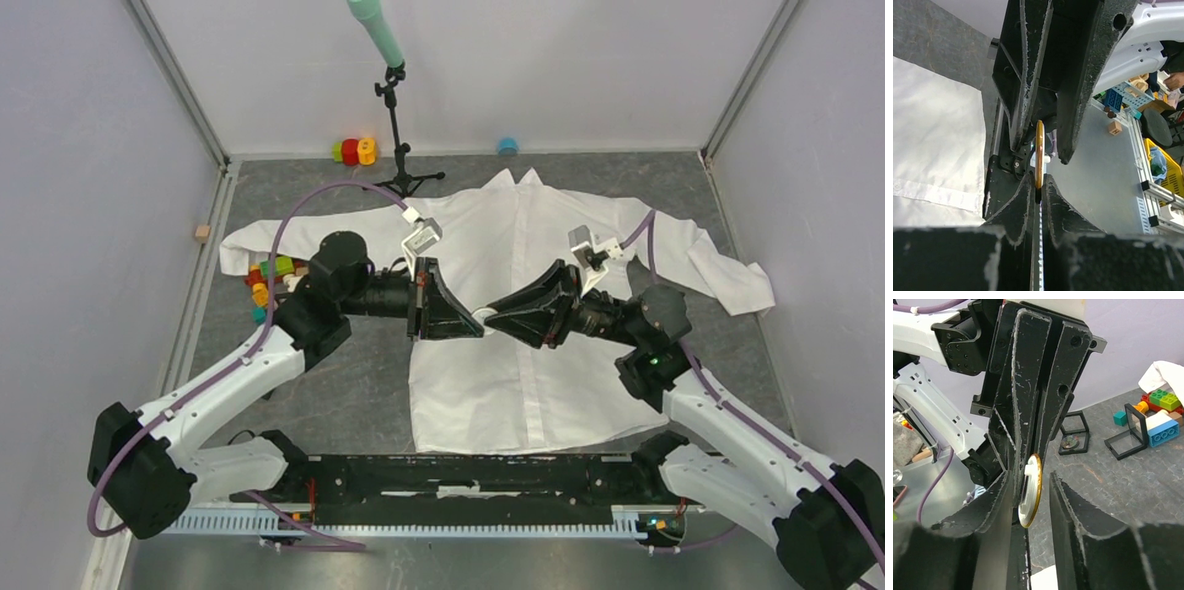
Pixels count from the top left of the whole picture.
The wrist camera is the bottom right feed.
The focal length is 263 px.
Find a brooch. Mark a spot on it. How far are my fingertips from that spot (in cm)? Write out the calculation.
Where the fingertips would meet: at (1030, 475), depth ≈ 15.0 cm
Brooch: at (1029, 491), depth ≈ 15.4 cm
Forward = object depth - fingertip depth = 15.4 - 15.0 = 0.4 cm
Right of the fingertips ≈ -0.1 cm
Down from the fingertips ≈ 1.0 cm
Straight-line distance = sqrt(forward^2 + right^2 + down^2) = sqrt(0.4^2 + (-0.1)^2 + 1.0^2) = 1.1 cm
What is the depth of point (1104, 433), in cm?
64.6
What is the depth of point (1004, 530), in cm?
9.4
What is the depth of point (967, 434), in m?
0.50
